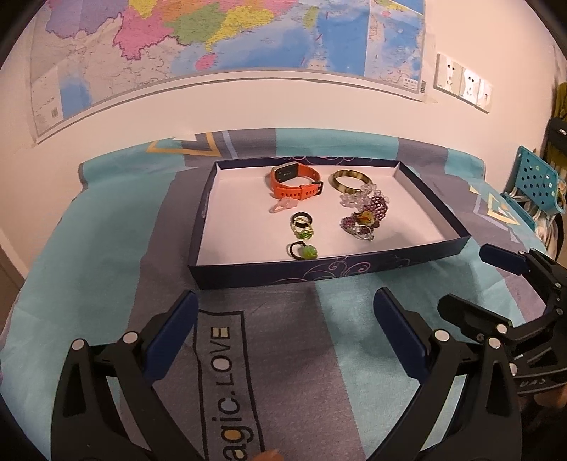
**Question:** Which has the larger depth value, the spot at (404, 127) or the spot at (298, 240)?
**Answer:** the spot at (404, 127)

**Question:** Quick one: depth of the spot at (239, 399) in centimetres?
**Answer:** approx. 10.8 centimetres

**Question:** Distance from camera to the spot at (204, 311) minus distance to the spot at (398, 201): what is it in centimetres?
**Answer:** approx. -12.2 centimetres

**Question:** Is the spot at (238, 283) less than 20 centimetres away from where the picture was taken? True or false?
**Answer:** true

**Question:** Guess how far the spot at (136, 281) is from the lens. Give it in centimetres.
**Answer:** approx. 16.9 centimetres

